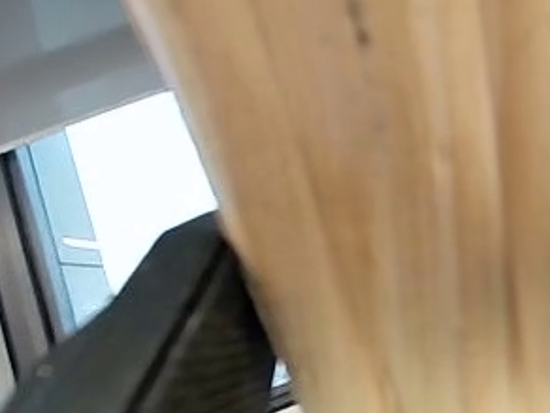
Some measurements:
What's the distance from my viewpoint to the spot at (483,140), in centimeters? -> Maybe 6.3 cm.
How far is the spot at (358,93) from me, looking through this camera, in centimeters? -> Roughly 6.5 cm.
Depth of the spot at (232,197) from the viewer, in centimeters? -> That's 7.2 cm.
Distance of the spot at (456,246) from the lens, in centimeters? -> That's 6.7 cm.
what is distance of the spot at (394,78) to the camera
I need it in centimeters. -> I'd estimate 6.4 cm.
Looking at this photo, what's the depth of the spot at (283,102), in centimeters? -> I'd estimate 6.7 cm.
